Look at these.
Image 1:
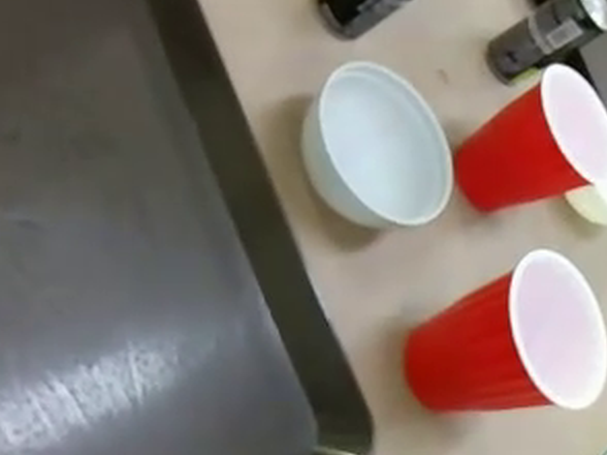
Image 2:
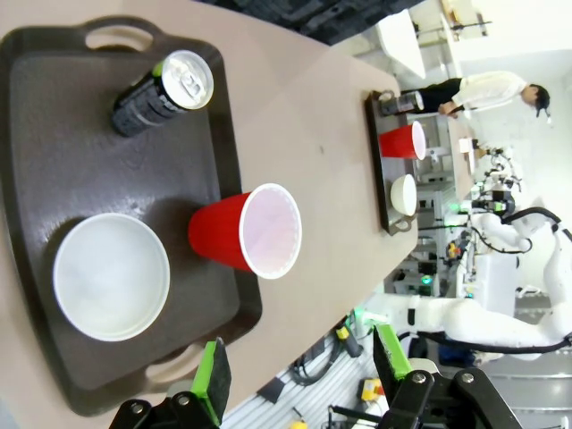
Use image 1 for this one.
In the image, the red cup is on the right.
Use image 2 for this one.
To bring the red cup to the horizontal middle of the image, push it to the left.
